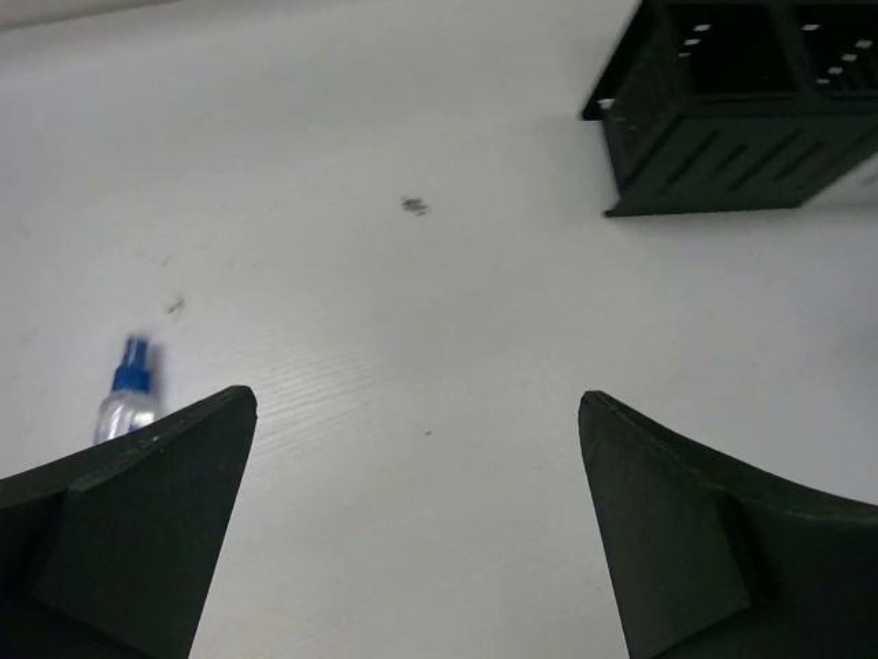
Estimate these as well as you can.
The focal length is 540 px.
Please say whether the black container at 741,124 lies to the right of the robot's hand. yes
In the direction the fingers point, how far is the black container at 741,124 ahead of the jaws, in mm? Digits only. 246
